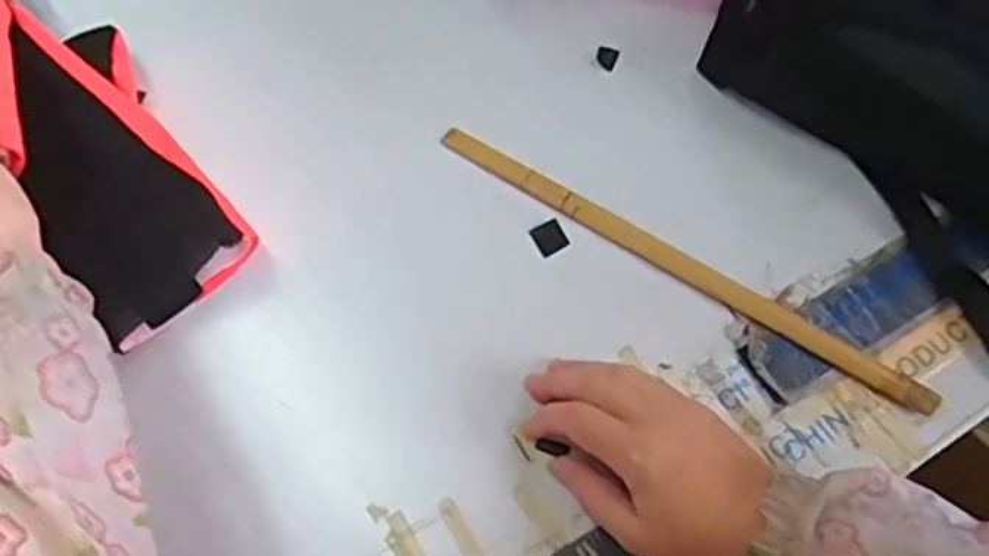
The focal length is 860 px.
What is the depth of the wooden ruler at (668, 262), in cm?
53.9
